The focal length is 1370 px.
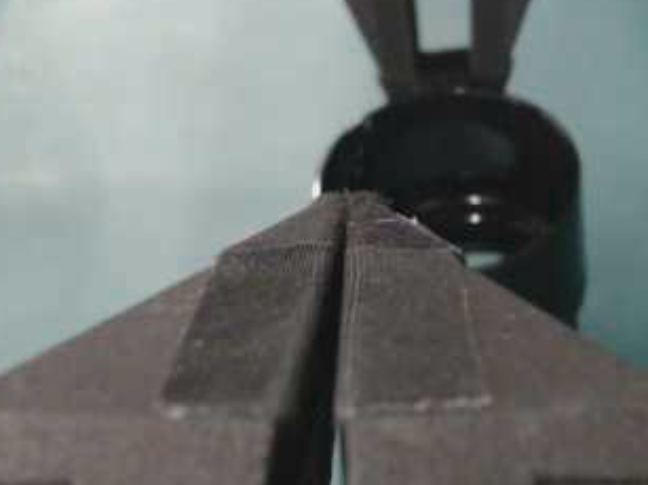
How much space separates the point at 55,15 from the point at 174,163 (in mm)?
101

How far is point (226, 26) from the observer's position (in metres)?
0.539

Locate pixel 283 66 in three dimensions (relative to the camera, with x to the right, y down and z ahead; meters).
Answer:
(-0.015, -0.067, 0.521)

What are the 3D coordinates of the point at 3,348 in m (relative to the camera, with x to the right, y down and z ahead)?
(-0.104, 0.035, 0.453)

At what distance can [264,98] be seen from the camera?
0.512m

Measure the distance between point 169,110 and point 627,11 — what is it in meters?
0.178

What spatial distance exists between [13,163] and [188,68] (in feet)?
0.245

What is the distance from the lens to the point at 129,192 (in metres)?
0.490

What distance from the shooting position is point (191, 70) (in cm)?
52.6

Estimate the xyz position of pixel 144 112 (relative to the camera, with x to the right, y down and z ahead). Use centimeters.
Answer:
(-6.6, -4.8, 51.4)

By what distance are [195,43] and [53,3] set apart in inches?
2.63

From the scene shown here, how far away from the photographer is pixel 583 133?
482 millimetres

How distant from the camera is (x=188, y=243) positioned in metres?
0.472

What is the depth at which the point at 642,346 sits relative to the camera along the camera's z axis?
16.69 inches

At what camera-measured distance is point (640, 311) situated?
0.432 meters

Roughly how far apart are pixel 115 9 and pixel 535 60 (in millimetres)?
170

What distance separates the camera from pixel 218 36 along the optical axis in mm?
536
